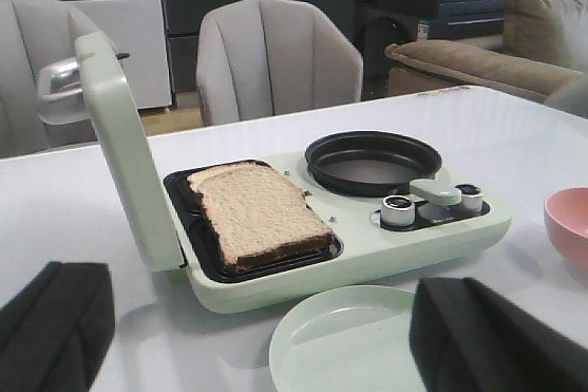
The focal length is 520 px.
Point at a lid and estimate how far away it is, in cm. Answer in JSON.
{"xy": [110, 104], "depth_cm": 34.8}
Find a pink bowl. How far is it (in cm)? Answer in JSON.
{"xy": [572, 209], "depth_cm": 58.6}
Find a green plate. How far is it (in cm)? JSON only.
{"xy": [344, 373], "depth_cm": 42.5}
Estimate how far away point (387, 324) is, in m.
0.475
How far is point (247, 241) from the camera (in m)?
0.476
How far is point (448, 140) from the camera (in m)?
0.895
